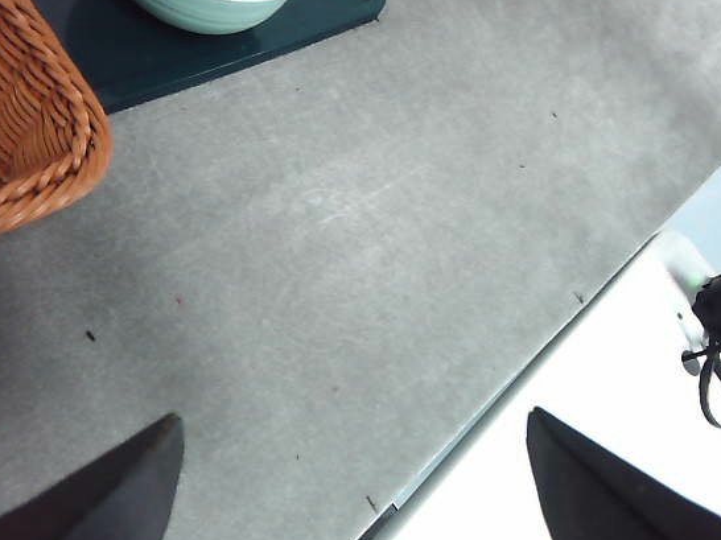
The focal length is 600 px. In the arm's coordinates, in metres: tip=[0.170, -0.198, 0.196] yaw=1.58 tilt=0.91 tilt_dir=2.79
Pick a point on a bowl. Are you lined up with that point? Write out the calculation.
Bowl: pixel (193, 8)
Where the gripper would land, going straight down: (197, 516)
Gap right in the picture: about -0.040 m
Gap up in the picture: about 0.236 m
Picture right, in the arm's axes = (cos(yaw), sin(yaw)) = (cos(1.58), sin(1.58)) = (-0.009, 1.000)
Picture up, in the arm's axes = (-sin(yaw), cos(yaw)) = (-1.000, -0.009)
Move = gap right * picture right + gap up * picture up = -0.040 * (-0.009, 1.000) + 0.236 * (-1.000, -0.009) = (-0.236, -0.042) m
Target = tip + move = (0.170, -0.198) + (-0.236, -0.042) = (-0.066, -0.240) m
Length of the move = sqrt((-0.236)^2 + (-0.042)^2) = 0.240 m
Lined up (within 0.02 m)? 0.240 >= 0.02, so no
